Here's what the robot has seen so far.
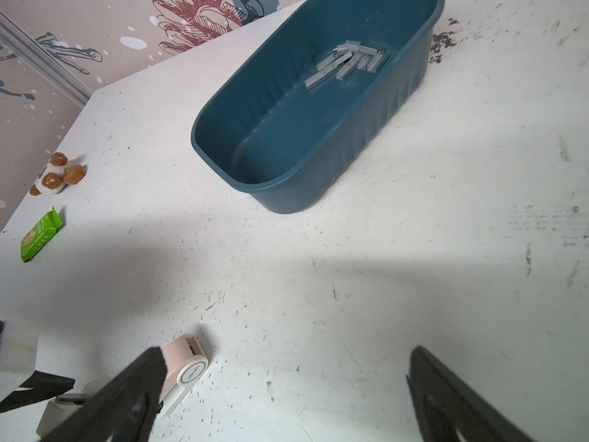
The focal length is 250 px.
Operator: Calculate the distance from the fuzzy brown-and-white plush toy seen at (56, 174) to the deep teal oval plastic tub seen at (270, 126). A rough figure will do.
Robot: approximately 44 centimeters
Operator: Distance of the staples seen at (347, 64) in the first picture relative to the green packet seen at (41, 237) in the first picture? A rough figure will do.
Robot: approximately 54 centimeters
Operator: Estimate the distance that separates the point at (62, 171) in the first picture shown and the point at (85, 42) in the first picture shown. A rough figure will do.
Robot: approximately 34 centimeters
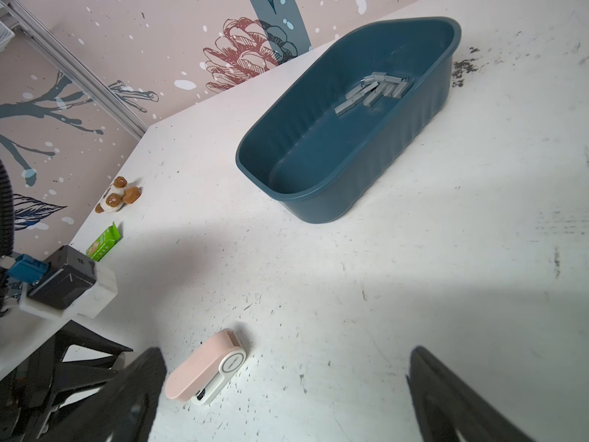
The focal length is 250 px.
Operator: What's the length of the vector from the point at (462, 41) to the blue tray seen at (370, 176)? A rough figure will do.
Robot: approximately 23 centimeters
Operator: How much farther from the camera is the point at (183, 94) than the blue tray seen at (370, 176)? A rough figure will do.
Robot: approximately 44 centimeters
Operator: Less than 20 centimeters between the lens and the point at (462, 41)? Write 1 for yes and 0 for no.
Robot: 0
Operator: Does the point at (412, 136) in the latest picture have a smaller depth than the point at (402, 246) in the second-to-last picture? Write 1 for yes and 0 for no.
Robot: 0
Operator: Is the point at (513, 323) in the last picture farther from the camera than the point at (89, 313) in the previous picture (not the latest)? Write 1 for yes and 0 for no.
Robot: 0
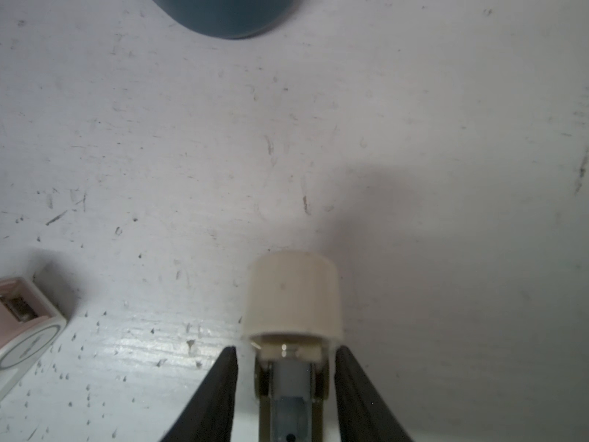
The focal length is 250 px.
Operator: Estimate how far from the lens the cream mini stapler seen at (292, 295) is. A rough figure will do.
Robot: approximately 5 centimeters
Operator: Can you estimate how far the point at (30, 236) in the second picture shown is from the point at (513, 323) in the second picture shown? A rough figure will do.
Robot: approximately 90 centimeters
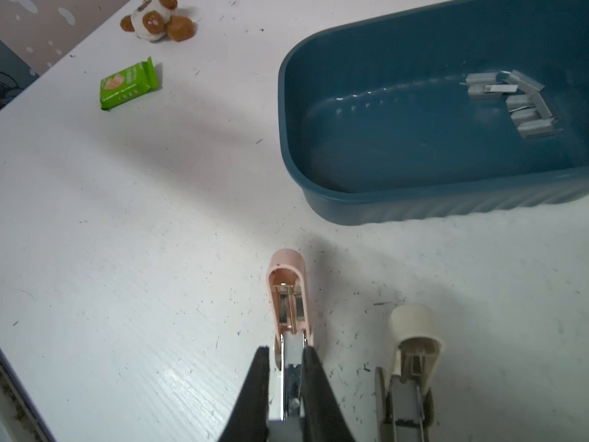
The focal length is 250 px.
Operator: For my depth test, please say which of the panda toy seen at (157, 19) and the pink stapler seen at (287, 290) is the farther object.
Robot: the panda toy
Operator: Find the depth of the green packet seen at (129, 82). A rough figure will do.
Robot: approximately 32 centimeters
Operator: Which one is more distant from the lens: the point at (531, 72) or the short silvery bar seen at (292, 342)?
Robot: the point at (531, 72)
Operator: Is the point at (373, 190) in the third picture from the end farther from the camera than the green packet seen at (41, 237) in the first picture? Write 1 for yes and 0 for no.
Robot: 0
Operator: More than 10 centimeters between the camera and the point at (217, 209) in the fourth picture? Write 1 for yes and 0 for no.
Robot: 1
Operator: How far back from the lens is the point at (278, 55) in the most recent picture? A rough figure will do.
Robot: approximately 32 centimeters
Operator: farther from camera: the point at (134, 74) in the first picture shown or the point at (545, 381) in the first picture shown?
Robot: the point at (134, 74) in the first picture shown
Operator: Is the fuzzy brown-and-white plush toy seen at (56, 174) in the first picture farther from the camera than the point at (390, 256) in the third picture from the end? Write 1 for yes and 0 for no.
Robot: 1
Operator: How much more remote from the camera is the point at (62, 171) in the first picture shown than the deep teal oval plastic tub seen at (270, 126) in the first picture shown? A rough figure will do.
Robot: approximately 15 centimeters
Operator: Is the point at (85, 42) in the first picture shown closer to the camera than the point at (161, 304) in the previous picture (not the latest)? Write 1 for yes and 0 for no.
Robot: 0
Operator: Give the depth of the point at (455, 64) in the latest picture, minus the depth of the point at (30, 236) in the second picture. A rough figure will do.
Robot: -34 centimeters
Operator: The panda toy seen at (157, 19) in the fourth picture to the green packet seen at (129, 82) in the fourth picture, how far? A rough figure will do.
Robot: approximately 11 centimeters
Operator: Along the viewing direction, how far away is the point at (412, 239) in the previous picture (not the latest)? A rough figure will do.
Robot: approximately 12 centimeters
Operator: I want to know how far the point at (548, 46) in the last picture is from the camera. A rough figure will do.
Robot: approximately 22 centimeters
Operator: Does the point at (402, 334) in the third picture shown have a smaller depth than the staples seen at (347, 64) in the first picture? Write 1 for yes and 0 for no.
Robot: 1
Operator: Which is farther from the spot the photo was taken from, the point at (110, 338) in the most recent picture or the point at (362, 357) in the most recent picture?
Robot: the point at (110, 338) in the most recent picture
